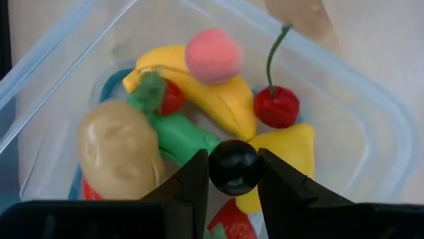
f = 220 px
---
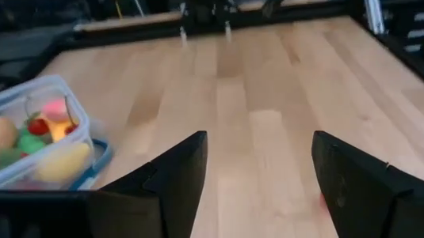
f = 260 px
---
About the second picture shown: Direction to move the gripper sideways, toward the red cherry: left.
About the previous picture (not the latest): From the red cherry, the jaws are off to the left as seen in the photo.
